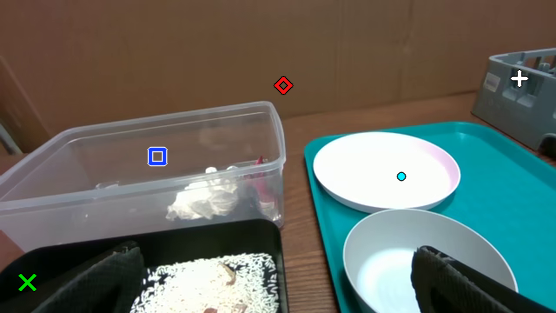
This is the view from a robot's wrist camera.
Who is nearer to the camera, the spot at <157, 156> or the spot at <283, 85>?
The spot at <157, 156>
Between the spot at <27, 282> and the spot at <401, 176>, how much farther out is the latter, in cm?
10.2 centimetres
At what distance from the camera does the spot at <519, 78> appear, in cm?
43.3 centimetres
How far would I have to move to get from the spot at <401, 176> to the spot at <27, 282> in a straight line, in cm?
43.9 centimetres
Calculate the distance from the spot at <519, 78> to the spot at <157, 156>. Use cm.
57.7 centimetres
